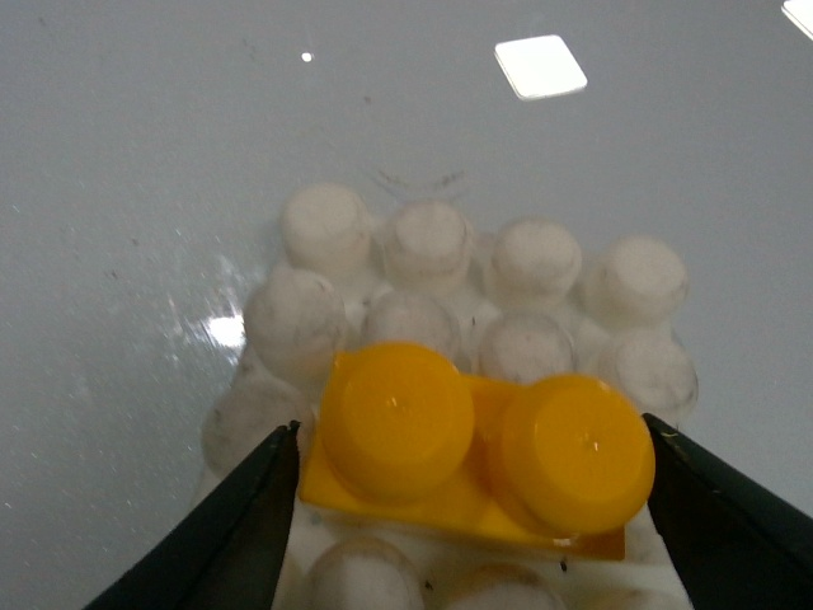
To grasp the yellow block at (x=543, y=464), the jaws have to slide right.
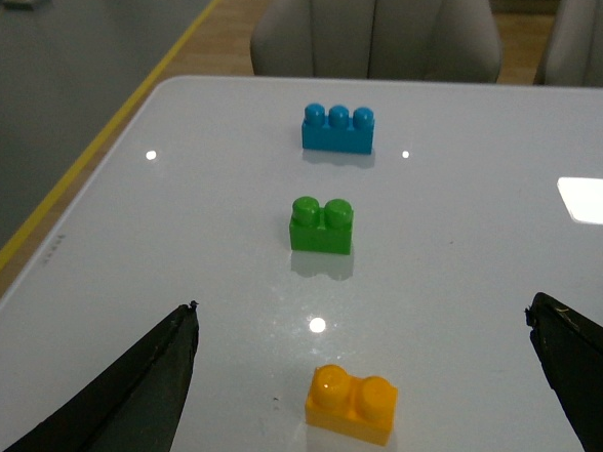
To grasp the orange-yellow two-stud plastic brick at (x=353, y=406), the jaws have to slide right.
